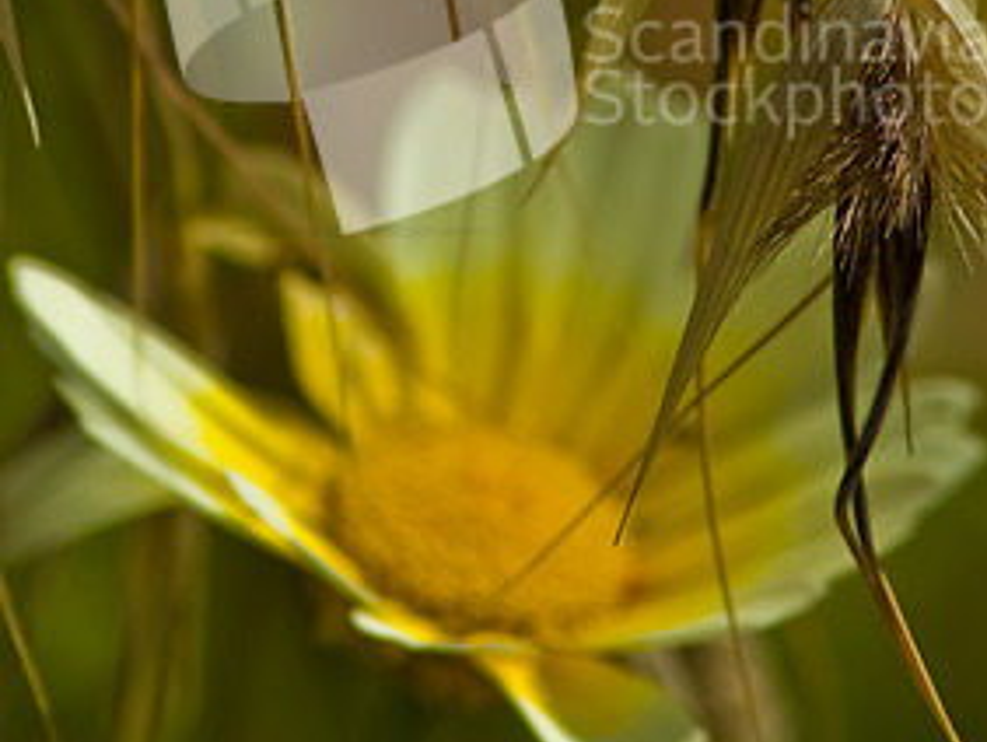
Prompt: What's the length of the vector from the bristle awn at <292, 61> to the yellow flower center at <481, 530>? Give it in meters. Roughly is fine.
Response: about 0.05 m

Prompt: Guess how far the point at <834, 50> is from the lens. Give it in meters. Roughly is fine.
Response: about 0.13 m

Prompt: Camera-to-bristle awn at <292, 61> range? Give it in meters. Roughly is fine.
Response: about 0.13 m

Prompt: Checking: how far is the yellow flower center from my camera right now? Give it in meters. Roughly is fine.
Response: about 0.18 m

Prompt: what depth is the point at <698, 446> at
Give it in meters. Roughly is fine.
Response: about 0.19 m

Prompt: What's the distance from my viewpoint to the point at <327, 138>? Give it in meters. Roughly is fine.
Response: about 0.18 m

